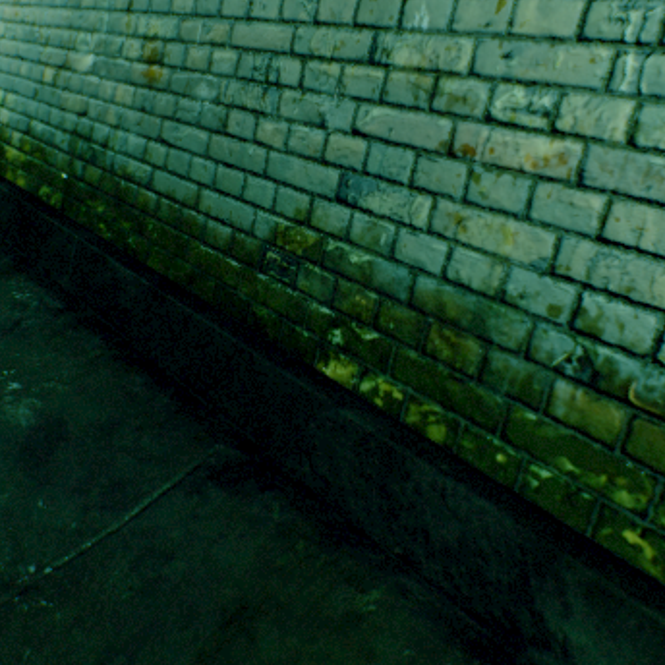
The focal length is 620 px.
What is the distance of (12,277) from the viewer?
8.52ft

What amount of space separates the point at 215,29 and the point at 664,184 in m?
1.51

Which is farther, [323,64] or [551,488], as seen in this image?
[323,64]

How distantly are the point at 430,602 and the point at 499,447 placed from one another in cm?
34

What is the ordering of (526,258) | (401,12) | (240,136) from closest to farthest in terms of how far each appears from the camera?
1. (526,258)
2. (401,12)
3. (240,136)

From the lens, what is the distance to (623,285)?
3.84ft

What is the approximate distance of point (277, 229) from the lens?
1815 millimetres

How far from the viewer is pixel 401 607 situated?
1321 mm

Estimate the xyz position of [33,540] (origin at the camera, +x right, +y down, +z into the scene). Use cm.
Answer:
(-71, 48, 154)

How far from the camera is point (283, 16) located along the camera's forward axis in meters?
1.73

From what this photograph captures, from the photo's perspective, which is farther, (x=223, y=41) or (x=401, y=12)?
(x=223, y=41)

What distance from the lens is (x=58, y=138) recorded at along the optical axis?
2812mm

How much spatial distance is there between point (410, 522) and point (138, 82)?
1898 millimetres

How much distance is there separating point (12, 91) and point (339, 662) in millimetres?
3242

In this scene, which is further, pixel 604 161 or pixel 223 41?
pixel 223 41

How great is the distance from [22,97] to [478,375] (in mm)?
2923

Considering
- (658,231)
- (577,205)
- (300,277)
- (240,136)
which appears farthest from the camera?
(240,136)

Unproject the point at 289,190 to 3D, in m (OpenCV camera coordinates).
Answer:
(-0.13, -0.43, 1.77)

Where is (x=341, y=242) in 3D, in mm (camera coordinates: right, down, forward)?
(23, -252, 1646)

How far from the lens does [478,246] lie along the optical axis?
1370 millimetres

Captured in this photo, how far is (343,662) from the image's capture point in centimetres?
126

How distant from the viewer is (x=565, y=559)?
1.19 meters

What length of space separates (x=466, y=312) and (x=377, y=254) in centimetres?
29
